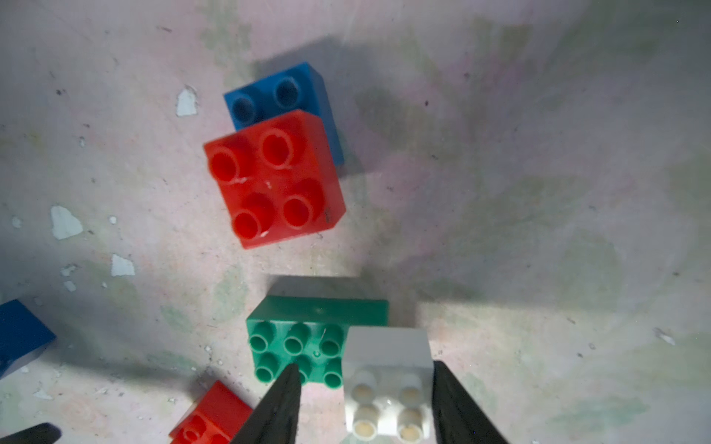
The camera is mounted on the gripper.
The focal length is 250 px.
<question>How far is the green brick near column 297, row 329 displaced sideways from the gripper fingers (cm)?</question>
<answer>Left by 2.6 cm.</answer>
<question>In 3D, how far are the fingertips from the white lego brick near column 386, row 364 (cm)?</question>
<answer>About 1.7 cm.</answer>
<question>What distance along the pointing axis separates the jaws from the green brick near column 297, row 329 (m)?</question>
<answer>About 0.014 m.</answer>
